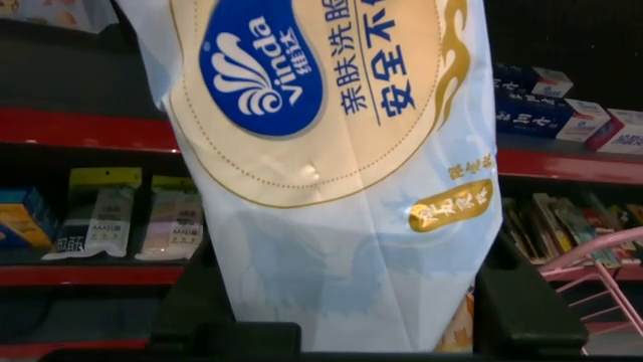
Question: Calculate the distance from the spot at pixel [96, 166] to the spot at pixel [136, 191]. Answer in cm. A rough figure will do.
Answer: 11

Question: From the camera, how far is the spot at pixel [136, 191] (cm)? A rough figure will do.
Answer: 79

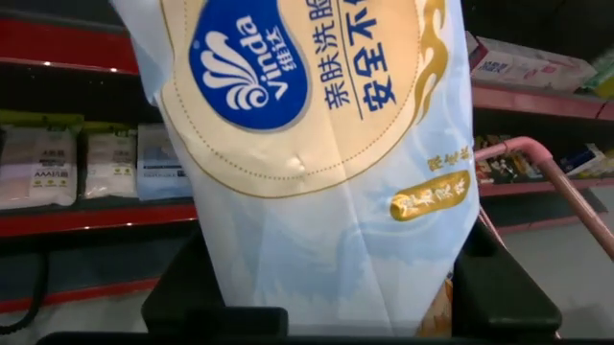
Question: Calculate the distance from the spot at pixel [567, 158] to the spot at pixel [69, 223]. Answer in cm. A rough figure will do.
Answer: 175

Question: From the camera, how far is the spot at pixel [567, 158] (cm)? A rough figure will do.
Answer: 133

